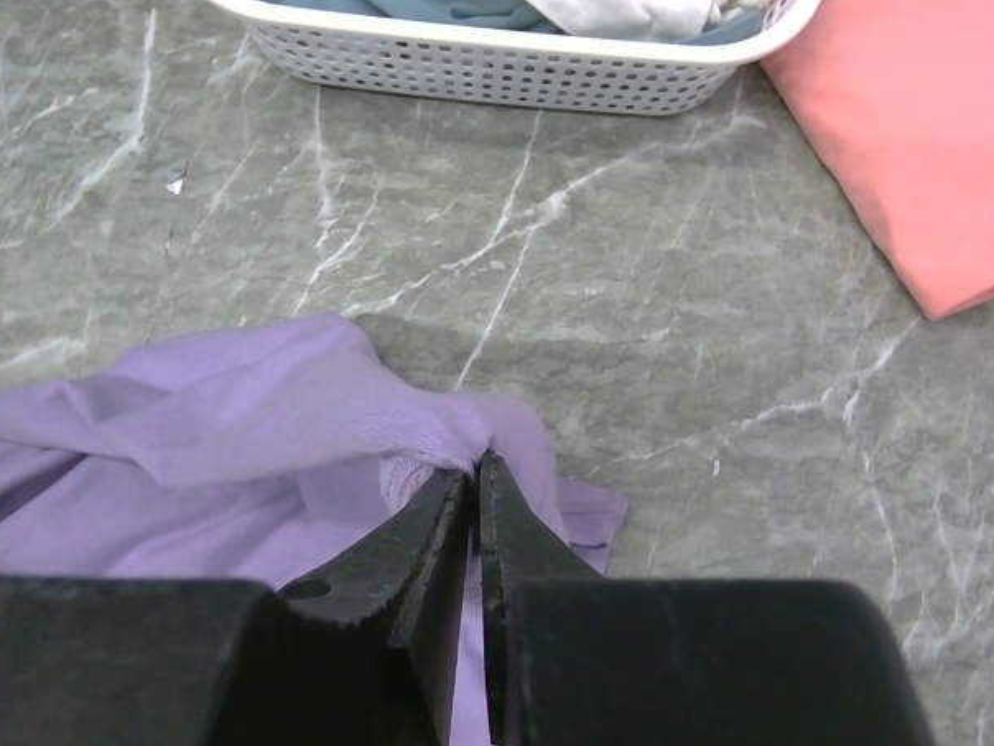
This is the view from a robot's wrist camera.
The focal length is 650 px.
If the robot shifts sideways to the camera's left, does it go toward or away from the white plastic lattice basket seen at (x=331, y=48)?
toward
Is the teal-grey cloth seen at (x=744, y=27) more or less of a hazard to an arm working on the left side of the view than to one on the right?
less
